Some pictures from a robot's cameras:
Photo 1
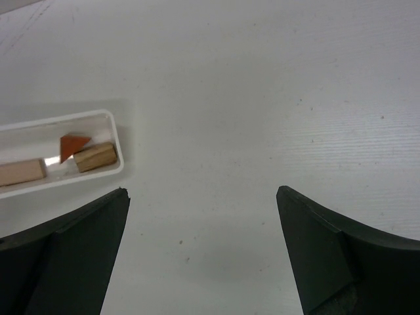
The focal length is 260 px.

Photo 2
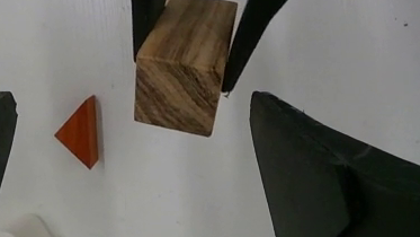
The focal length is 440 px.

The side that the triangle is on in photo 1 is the left.
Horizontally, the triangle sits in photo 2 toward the left.
